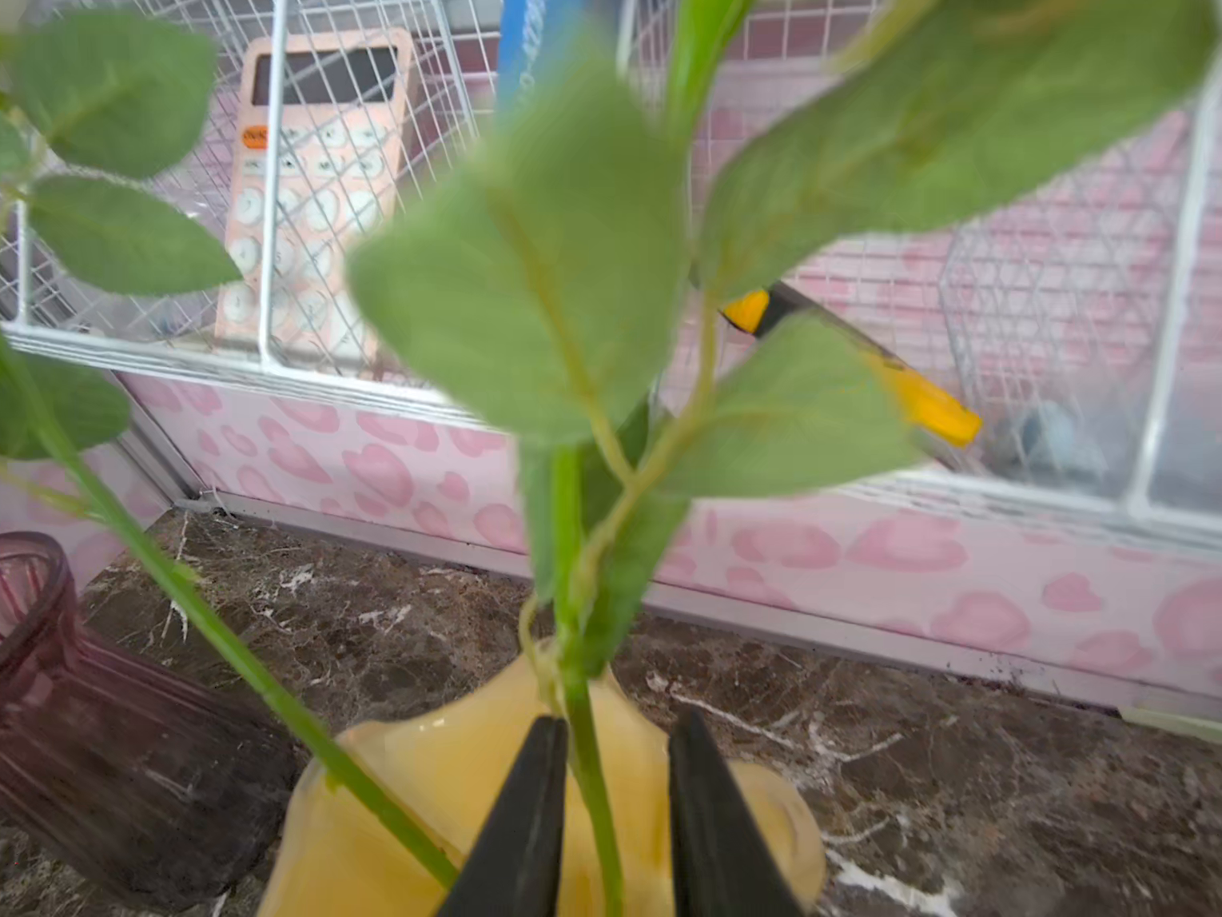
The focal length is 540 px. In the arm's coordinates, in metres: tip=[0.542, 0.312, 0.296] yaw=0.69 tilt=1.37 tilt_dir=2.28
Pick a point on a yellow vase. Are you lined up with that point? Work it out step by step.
Yellow vase: at (441, 759)
Going straight down, the gripper lands: below the picture
Error right in the picture: about -0.056 m
Error up in the picture: about 0.024 m
Picture right, in the arm's axes = (cos(yaw), sin(yaw)) = (cos(0.69), sin(0.69)) = (0.771, 0.637)
Picture up, in the arm's axes = (-sin(yaw), cos(yaw)) = (-0.637, 0.771)
Move = error right * picture right + error up * picture up = -0.056 * (0.771, 0.637) + 0.024 * (-0.637, 0.771) = (-0.058, -0.017) m
New position = tip + move = (0.542, 0.312) + (-0.058, -0.017) = (0.484, 0.295) m
Distance to move = sqrt((-0.058)^2 + (-0.017)^2) = 0.060 m
Lined up (within 0.02 m)? 0.060 >= 0.02, so no
